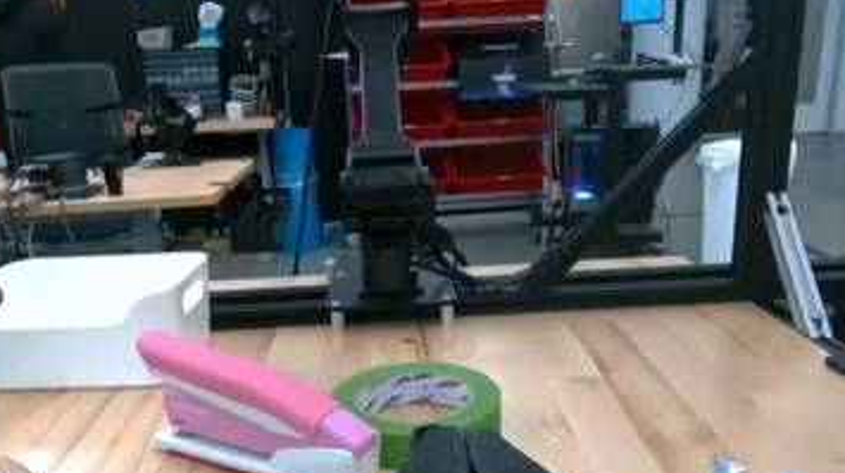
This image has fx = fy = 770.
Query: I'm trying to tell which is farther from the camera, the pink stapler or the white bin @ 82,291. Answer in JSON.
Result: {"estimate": "white bin"}
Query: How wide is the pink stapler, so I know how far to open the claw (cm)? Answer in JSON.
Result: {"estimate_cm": 7}
